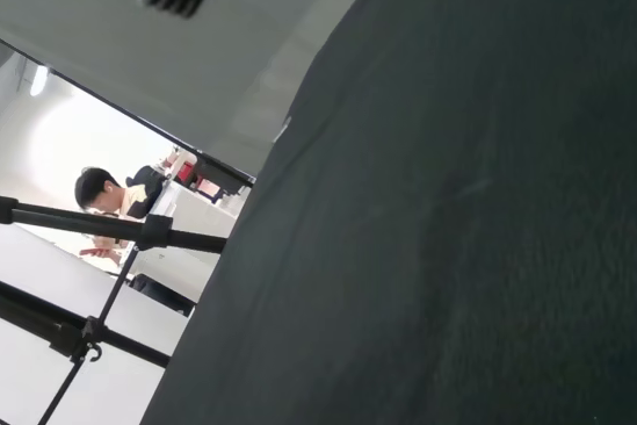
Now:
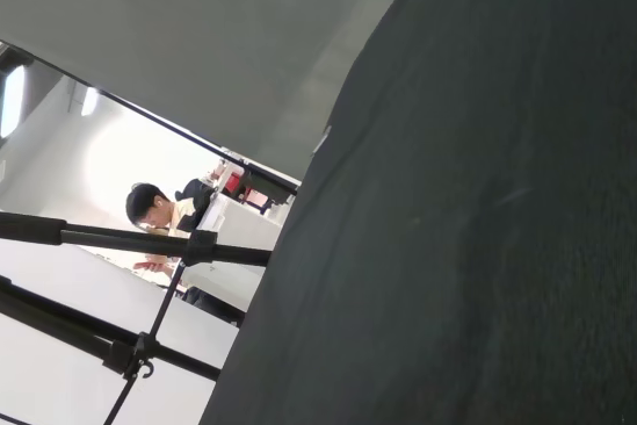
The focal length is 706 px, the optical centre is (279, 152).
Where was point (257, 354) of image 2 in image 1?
[210, 338]
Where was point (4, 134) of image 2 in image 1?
out of view
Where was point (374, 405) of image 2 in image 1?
[332, 385]
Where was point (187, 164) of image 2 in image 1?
[139, 150]
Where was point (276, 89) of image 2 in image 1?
[235, 79]
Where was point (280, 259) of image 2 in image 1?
[236, 246]
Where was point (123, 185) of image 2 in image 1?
[72, 169]
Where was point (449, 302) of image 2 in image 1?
[410, 287]
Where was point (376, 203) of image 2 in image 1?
[337, 193]
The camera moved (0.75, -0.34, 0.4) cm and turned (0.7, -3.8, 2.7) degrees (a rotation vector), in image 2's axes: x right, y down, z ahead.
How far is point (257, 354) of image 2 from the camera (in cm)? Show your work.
Same point in image 1: (210, 338)
Lens distortion: small
With the camera's turn undone = (210, 338) rotated by (-0.7, 3.8, -2.7) degrees = (266, 348)
Shift in x = 266 - 257 = 9 px, too small to triangulate
Depth ~ 54.8 cm
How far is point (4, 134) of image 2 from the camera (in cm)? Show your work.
Same point in image 1: out of view, so can't triangulate
Depth ~ 617.0 cm
